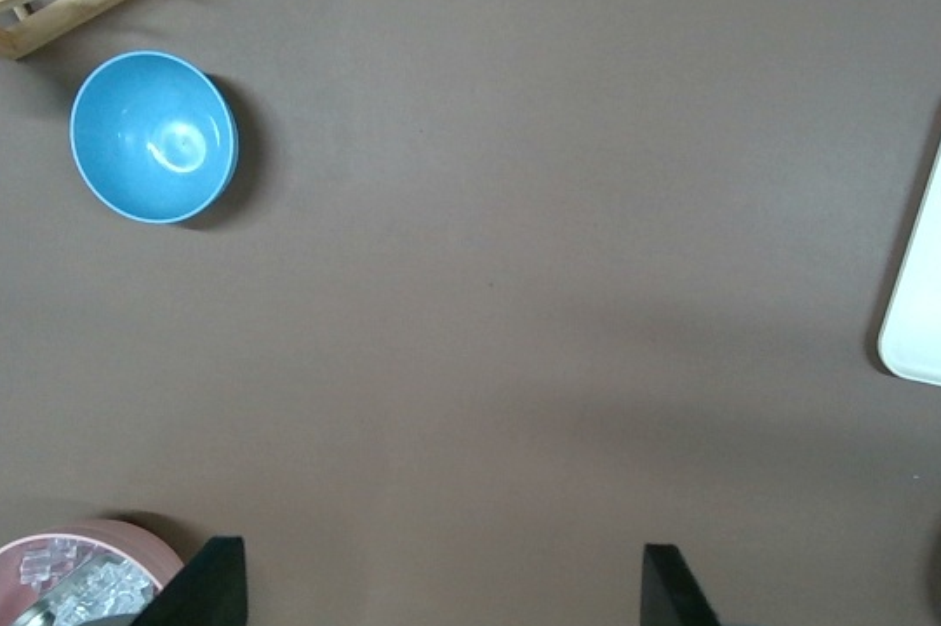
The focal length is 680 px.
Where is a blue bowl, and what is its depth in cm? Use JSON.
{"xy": [155, 136], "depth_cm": 57.4}
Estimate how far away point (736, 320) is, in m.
0.609
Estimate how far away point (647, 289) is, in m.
0.605
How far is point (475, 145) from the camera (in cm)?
58.6
